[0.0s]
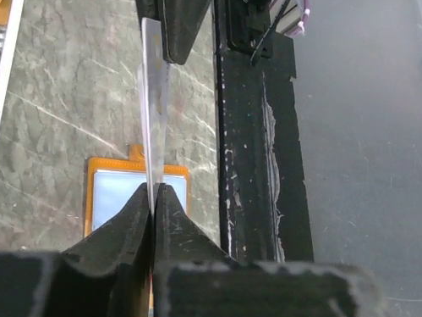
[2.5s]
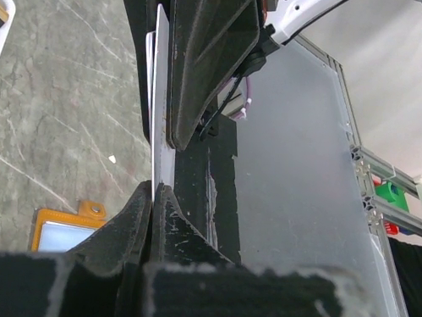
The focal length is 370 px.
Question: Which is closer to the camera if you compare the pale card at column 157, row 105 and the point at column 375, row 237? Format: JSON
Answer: {"answer": "pale card at column 157, row 105"}

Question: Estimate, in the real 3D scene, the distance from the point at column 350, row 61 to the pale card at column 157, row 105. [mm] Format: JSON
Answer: {"answer_mm": 1238}

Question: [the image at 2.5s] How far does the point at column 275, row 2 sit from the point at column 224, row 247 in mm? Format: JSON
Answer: {"answer_mm": 353}

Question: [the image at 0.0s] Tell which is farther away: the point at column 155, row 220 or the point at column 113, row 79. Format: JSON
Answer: {"answer": "point at column 113, row 79"}

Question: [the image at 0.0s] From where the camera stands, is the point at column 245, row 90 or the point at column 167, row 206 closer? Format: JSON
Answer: {"answer": "point at column 167, row 206"}

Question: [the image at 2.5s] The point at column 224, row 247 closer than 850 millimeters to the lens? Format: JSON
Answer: {"answer": true}

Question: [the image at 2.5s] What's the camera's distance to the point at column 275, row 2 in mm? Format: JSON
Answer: {"answer_mm": 191}

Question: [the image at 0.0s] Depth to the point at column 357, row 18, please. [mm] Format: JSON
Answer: {"answer_mm": 656}

